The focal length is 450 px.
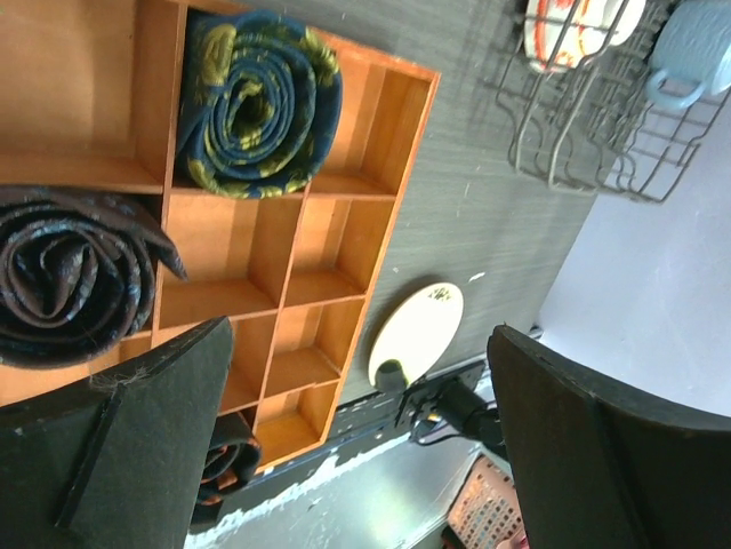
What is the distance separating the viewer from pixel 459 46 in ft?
1.191

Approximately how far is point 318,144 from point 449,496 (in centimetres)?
100.3

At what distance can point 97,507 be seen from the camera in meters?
0.075

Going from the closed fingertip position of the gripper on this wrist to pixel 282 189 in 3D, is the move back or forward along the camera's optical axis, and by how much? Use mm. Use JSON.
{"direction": "forward", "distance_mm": 98}

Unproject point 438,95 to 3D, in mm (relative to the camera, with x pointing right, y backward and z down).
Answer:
(61, -375, -152)

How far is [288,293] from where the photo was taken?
0.330 m

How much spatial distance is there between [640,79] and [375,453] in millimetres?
635

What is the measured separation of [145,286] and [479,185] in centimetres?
36.7

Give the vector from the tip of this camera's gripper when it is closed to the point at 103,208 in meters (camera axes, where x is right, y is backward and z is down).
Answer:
(-0.097, -0.019, -0.043)

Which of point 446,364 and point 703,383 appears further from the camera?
point 703,383

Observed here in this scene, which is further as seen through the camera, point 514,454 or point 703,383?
point 703,383

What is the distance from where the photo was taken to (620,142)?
66.1 centimetres

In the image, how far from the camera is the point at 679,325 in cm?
71.6

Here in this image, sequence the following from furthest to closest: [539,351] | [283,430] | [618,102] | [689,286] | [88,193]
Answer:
[689,286], [618,102], [283,430], [88,193], [539,351]

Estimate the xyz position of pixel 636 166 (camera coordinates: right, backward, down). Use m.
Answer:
(0.436, -0.713, -0.177)

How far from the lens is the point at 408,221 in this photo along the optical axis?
0.432 m

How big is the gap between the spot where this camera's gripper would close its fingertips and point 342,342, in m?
0.249

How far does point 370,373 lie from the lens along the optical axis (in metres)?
0.497

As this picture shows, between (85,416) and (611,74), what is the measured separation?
0.647 meters

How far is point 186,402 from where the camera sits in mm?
111

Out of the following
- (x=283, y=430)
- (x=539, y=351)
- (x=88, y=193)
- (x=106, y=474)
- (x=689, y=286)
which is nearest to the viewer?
(x=106, y=474)

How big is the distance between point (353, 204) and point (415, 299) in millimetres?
173

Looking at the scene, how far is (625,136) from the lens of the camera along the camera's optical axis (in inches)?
26.06

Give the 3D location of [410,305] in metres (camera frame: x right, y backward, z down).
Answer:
(0.050, -0.504, 0.033)

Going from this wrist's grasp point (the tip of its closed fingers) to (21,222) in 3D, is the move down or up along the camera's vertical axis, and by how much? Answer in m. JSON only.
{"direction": "up", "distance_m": 0.038}

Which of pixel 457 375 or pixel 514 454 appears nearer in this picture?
pixel 514 454

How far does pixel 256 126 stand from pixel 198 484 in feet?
0.600
